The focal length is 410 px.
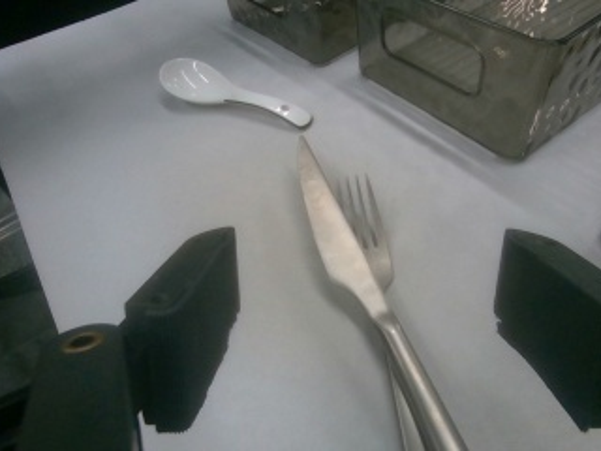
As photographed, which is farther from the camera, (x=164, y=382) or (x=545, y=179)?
(x=545, y=179)

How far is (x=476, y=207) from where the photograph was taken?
8.79 inches

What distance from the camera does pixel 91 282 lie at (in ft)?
0.771

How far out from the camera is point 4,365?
0.842ft

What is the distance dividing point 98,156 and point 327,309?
213 mm

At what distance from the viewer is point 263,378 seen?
0.185m

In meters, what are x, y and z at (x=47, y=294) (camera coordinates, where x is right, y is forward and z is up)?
(-0.139, 0.234, -0.038)

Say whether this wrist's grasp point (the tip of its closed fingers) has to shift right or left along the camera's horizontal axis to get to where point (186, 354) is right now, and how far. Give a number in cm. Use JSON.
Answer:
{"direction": "left", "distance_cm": 3.6}

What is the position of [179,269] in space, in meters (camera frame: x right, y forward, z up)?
(-0.023, 0.080, -0.008)

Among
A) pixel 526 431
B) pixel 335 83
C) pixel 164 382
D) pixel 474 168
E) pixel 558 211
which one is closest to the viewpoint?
pixel 164 382

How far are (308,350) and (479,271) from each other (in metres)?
0.093

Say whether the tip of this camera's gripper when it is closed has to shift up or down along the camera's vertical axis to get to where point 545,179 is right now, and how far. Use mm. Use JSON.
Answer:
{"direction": "up", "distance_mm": 33}

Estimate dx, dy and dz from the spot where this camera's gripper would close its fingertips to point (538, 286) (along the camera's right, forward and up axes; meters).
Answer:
(0.032, -0.031, -0.006)

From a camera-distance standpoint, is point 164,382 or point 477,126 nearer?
point 164,382

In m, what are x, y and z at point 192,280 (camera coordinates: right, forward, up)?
(-0.019, 0.075, -0.010)

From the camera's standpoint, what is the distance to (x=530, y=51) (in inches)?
7.34

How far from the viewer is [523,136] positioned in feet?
0.729

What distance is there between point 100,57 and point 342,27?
23.9cm

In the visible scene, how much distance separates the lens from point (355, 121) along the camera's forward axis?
0.287 meters

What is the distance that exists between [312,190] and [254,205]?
0.047 meters

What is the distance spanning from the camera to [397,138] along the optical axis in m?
0.270

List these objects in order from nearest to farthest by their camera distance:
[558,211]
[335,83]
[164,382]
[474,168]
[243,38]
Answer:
[164,382], [558,211], [474,168], [335,83], [243,38]

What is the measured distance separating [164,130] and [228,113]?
49mm

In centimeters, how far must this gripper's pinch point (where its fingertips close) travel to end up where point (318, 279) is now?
10.3

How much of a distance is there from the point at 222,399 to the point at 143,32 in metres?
0.385

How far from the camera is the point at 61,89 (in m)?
0.378
